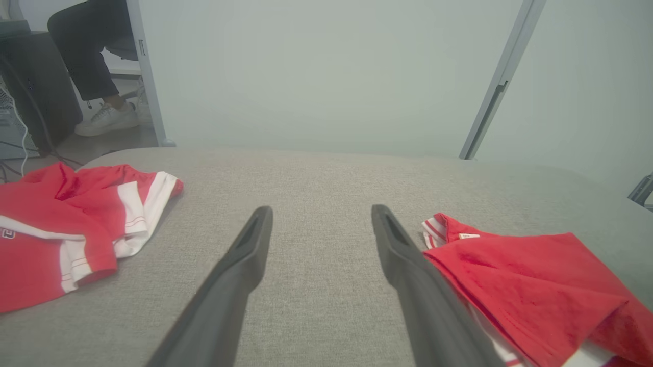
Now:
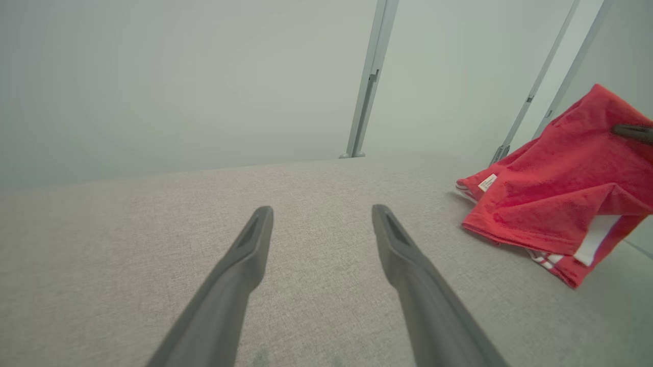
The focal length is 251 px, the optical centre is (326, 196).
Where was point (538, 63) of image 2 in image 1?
out of view
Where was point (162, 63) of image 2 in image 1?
[327, 70]
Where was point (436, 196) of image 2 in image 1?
[551, 199]
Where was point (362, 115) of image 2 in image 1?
[483, 122]
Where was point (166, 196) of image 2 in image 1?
[341, 162]
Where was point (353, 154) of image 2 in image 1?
[466, 157]
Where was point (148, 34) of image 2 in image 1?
[322, 49]
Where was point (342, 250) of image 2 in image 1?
[464, 215]
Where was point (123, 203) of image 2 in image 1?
[319, 162]
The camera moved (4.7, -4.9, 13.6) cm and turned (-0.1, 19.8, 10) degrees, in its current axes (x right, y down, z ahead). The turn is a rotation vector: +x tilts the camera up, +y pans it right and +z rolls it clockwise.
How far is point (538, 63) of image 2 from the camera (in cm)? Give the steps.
Same point in image 1: out of view, so can't triangulate
Estimated depth ~ 105.8 cm
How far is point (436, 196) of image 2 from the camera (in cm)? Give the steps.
Same point in image 1: (551, 199)
Lens distortion: too large to triangulate
Estimated depth ~ 38.1 cm
